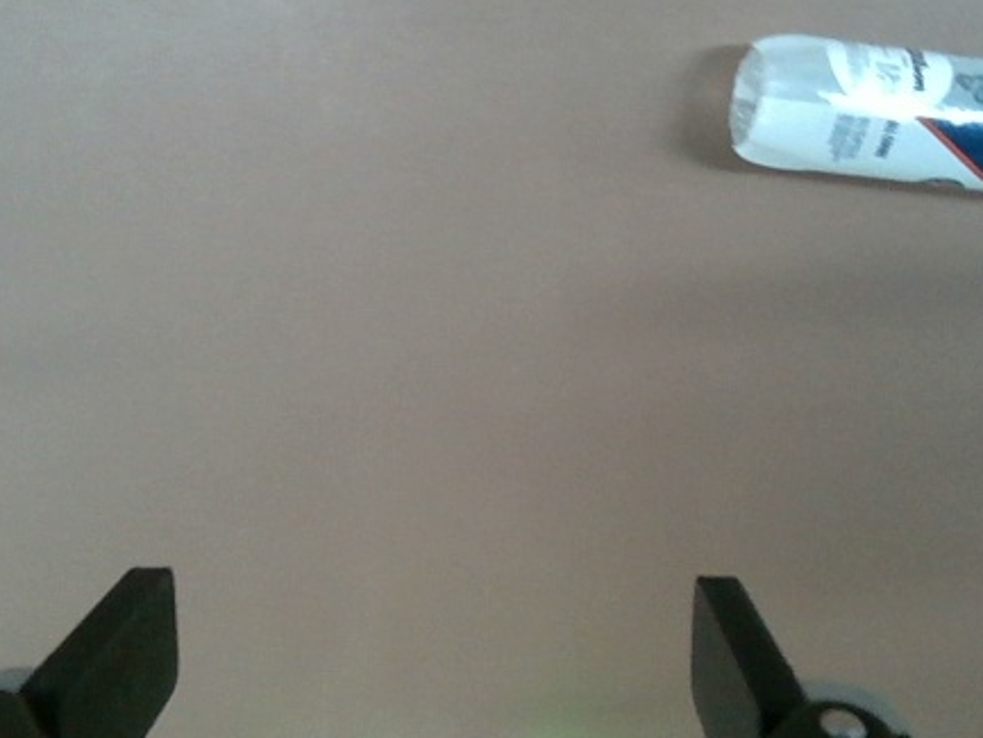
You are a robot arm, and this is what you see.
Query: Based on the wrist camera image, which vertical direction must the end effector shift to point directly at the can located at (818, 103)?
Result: Up
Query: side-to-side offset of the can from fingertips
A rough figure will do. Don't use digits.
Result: Right nineteen centimetres
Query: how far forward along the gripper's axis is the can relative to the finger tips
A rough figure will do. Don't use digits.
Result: Thirty-two centimetres
